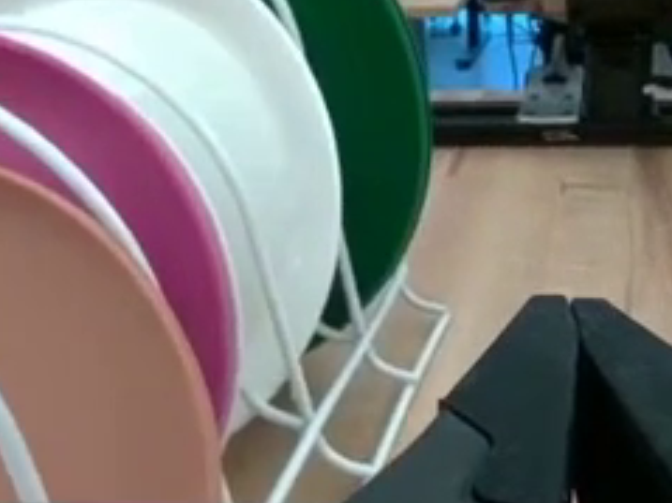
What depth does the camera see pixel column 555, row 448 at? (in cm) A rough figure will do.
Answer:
Looks like 7 cm.
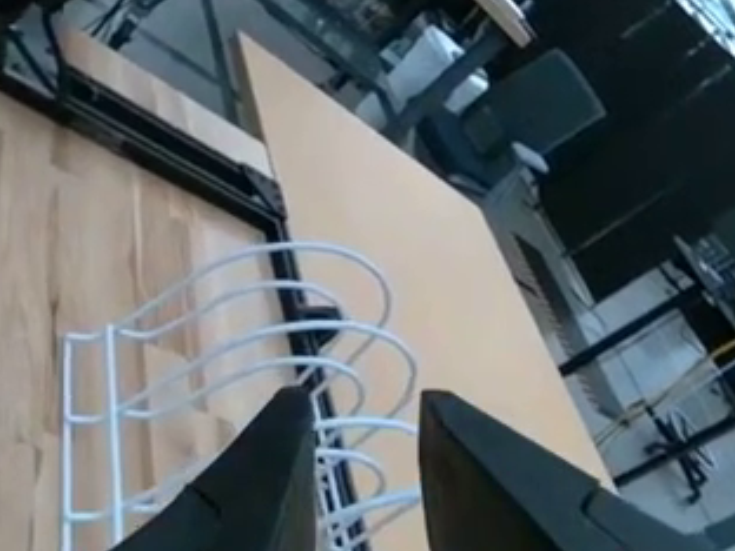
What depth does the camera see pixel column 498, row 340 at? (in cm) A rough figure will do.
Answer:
Looks like 129 cm.
